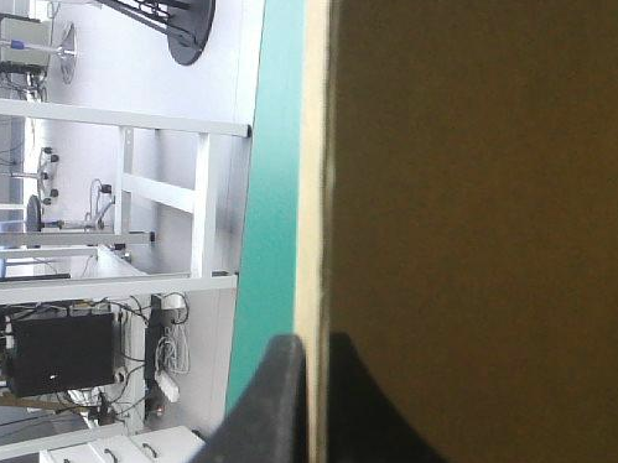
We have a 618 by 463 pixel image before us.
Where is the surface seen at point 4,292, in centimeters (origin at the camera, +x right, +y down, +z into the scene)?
(-88.6, 17.8, 179.6)

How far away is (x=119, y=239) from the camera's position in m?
2.997

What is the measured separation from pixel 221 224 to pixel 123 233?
0.850m

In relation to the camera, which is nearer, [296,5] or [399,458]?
[399,458]

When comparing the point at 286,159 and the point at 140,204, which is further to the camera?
the point at 140,204

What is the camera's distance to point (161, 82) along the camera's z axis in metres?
2.884

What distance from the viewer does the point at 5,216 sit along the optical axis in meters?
4.515

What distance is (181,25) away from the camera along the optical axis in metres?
2.621

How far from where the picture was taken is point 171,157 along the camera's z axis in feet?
9.015

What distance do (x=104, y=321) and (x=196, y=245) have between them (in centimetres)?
81.9

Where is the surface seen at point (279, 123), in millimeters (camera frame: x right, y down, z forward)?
(-25, -93, 522)

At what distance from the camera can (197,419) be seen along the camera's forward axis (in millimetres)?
2572

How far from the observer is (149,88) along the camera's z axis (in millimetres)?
3018

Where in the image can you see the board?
(507, 199)

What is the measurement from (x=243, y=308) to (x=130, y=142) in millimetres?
2508

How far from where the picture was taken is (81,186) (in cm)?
402.1

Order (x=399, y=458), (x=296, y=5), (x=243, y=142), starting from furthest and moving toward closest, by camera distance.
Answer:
(x=243, y=142) → (x=296, y=5) → (x=399, y=458)

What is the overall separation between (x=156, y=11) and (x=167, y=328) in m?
1.427
